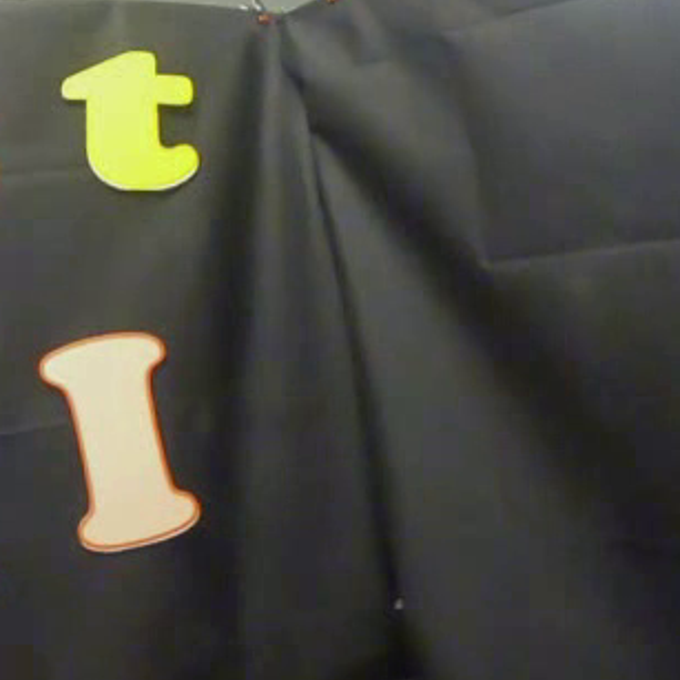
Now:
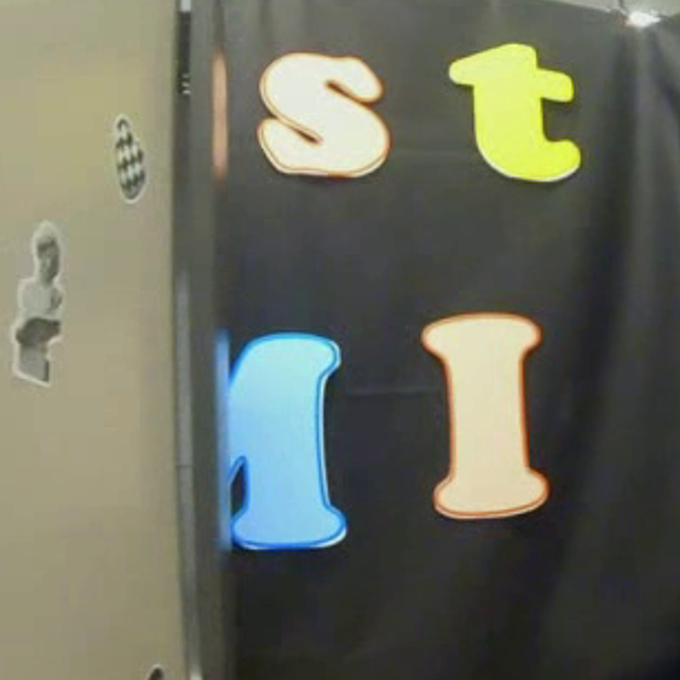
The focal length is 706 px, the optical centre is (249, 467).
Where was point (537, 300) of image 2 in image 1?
[159, 313]
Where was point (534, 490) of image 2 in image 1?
[185, 510]
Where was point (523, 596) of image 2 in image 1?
[207, 617]
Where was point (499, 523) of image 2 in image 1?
[155, 549]
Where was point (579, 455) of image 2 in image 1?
[231, 465]
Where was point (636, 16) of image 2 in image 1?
[270, 8]
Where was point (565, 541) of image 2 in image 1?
[237, 555]
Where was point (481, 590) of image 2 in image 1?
[158, 618]
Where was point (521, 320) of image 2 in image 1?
[143, 336]
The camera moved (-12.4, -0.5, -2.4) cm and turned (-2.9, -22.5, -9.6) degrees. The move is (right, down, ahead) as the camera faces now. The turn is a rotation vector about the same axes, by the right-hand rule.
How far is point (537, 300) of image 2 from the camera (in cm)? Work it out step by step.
Same point in image 1: (159, 313)
Lens distortion: too large to triangulate
Estimated depth ~ 93.0 cm
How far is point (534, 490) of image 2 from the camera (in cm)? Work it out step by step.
Same point in image 1: (185, 510)
Lens distortion: too large to triangulate
Estimated depth ~ 95.5 cm
